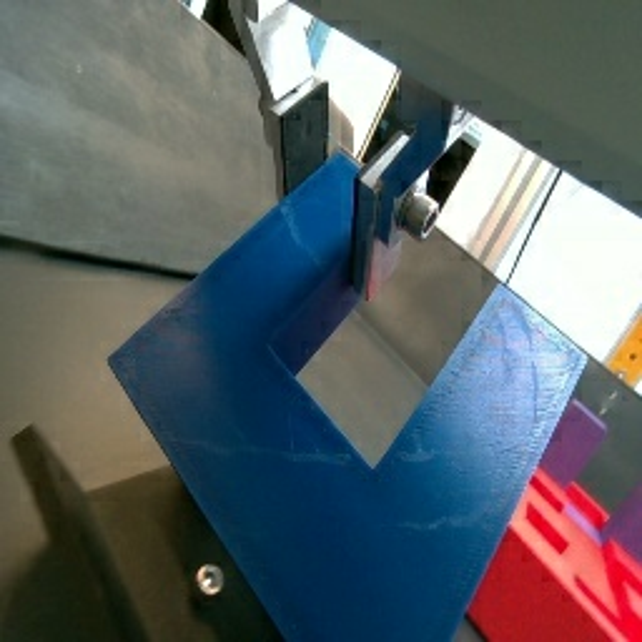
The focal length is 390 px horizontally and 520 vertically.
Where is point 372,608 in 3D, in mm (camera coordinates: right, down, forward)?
(13, 48, 86)

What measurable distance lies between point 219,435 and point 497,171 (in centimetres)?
74.6

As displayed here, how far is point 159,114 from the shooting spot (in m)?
0.333

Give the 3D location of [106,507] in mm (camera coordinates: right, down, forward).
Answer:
(-78, 53, 146)

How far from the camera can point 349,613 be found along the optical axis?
85mm

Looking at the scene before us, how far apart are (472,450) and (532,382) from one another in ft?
0.085

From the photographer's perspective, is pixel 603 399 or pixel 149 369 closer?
pixel 149 369

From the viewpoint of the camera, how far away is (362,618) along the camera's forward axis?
8.5 cm

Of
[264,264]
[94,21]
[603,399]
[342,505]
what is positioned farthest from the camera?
[603,399]

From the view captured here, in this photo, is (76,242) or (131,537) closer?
(131,537)

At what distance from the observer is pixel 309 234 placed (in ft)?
0.432

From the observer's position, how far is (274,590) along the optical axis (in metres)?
0.087

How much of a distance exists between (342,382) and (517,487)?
0.940 ft

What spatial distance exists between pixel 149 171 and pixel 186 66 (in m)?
0.108

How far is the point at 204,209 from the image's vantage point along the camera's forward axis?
0.363 meters

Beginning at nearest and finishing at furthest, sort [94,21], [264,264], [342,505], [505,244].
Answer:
[342,505], [264,264], [94,21], [505,244]

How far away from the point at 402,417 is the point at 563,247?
20.32 inches

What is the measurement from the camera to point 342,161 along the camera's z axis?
5.80 inches

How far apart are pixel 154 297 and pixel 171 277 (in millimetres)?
41

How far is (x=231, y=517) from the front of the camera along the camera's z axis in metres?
0.093

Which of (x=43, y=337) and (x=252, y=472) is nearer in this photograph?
(x=252, y=472)

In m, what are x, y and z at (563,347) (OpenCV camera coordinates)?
(0.074, 0.006, 0.115)

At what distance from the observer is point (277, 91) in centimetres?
12.8
